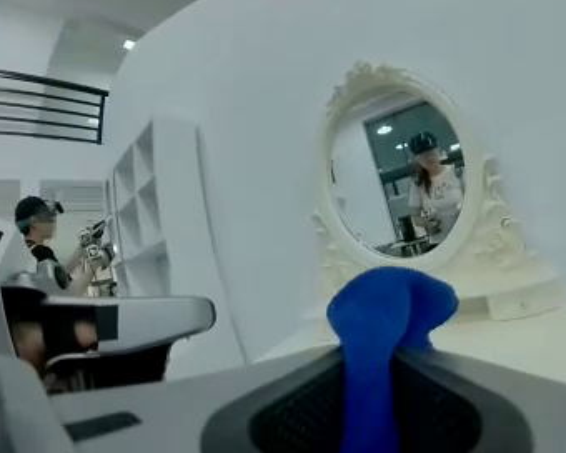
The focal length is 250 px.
Straight-line distance, the cloth at x=375, y=403 to the point at x=312, y=325: 29.2 in.
The distance separating the point at x=353, y=228 and the point at x=315, y=84 is roughly 22.3 in.
Taking the point at x=312, y=325 as the reference, the point at x=255, y=194 is farther away by 13.1 in.
